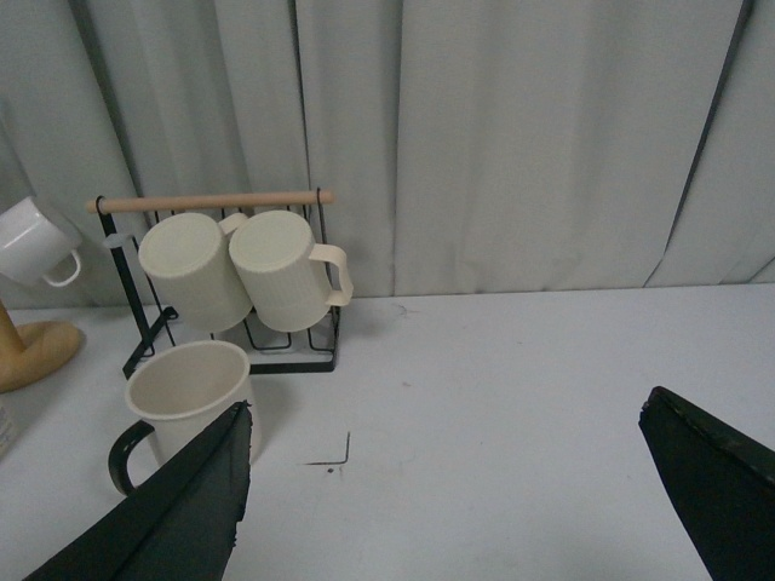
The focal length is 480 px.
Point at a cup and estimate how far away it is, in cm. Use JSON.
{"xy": [279, 259], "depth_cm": 41.7}
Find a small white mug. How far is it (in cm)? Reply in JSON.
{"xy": [184, 253], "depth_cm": 41.9}
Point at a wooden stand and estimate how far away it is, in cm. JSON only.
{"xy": [36, 347], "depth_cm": 55.0}
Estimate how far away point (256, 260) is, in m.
0.417
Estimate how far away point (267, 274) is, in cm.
41.6
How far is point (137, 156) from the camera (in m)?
0.530
